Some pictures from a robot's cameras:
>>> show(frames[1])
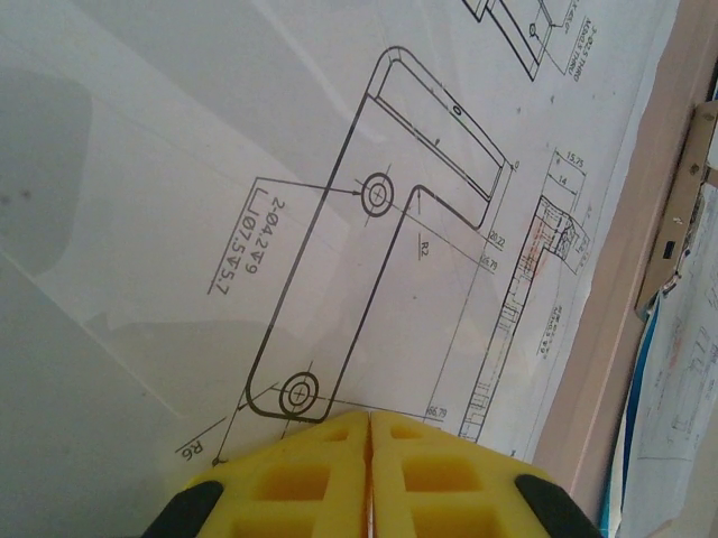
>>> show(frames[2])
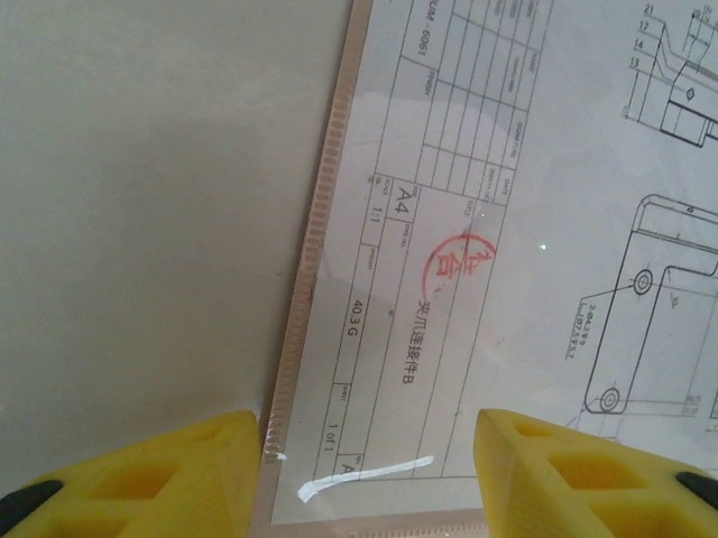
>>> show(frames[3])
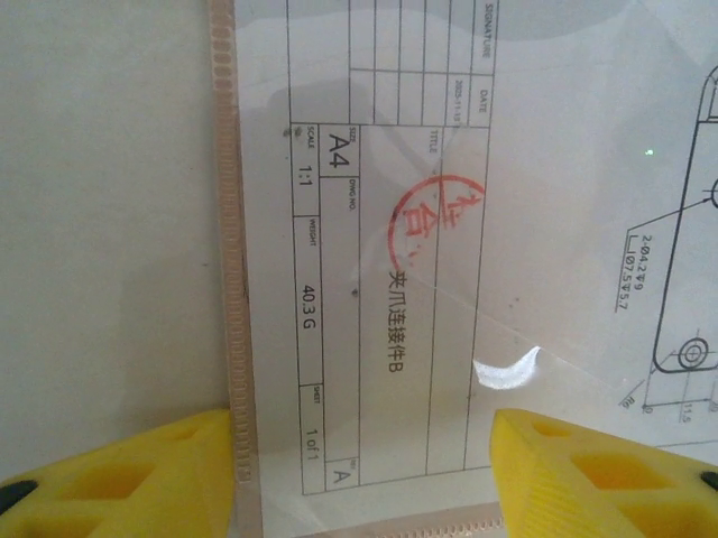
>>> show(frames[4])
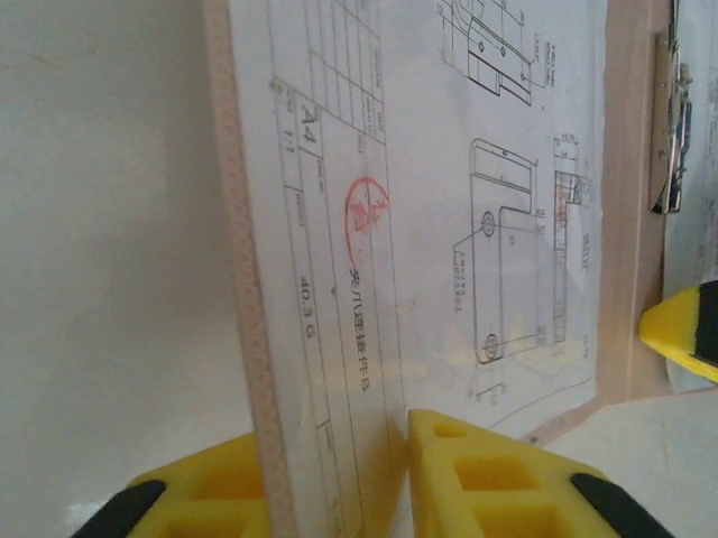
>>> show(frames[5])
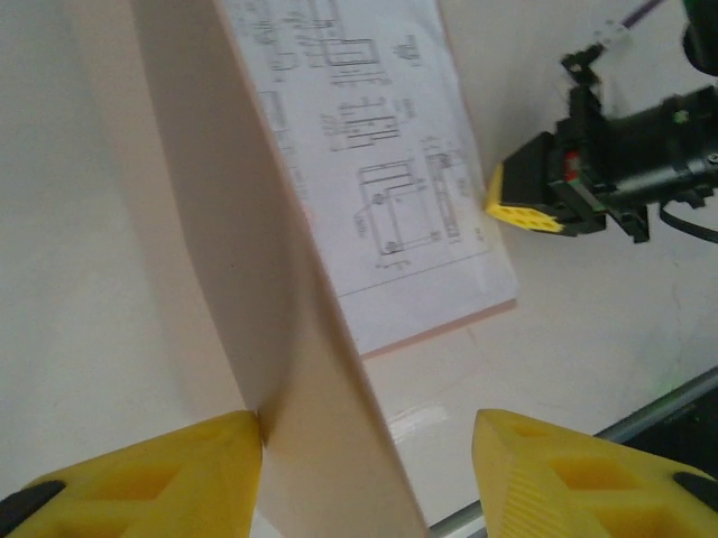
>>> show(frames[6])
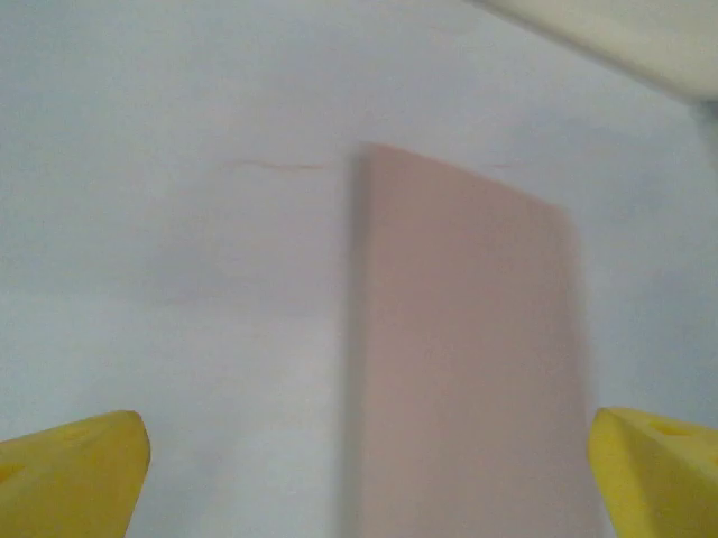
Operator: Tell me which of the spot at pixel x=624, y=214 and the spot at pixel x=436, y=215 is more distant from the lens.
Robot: spot at pixel x=624, y=214
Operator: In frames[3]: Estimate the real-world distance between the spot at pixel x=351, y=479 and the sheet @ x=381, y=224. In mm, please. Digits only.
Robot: 62
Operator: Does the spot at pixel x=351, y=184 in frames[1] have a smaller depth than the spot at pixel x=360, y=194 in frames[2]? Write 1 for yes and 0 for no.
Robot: 1
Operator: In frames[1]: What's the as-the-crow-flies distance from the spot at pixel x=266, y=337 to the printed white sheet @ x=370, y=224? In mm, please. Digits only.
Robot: 29
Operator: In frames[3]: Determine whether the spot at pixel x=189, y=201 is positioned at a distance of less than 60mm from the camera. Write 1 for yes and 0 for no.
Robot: 0
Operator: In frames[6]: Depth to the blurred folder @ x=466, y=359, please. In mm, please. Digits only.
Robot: 347
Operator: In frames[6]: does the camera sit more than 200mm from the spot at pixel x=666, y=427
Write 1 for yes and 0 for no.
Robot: 0
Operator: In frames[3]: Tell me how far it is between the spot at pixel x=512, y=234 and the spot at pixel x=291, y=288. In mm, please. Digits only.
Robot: 49
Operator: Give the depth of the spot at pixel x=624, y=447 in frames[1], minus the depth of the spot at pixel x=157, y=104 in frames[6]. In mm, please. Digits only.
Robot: -113
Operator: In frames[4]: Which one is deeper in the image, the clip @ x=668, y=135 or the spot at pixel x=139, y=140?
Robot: clip @ x=668, y=135
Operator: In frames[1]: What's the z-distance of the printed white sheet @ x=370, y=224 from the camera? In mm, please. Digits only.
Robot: 86
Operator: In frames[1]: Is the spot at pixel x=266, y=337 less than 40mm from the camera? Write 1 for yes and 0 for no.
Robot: 0
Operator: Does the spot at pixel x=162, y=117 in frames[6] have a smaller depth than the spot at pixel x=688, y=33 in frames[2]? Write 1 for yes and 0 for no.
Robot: 0
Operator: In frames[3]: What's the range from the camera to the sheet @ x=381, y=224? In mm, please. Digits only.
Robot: 90
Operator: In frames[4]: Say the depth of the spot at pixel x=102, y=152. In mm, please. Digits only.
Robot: 133
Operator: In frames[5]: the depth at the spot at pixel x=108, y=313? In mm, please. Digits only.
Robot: 253
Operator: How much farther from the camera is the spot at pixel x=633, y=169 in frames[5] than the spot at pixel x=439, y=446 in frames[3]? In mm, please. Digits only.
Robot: 147
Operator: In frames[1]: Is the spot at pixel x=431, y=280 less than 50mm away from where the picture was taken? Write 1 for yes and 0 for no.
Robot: 0
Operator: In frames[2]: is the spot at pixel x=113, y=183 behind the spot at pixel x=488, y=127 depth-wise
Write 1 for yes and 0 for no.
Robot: 0
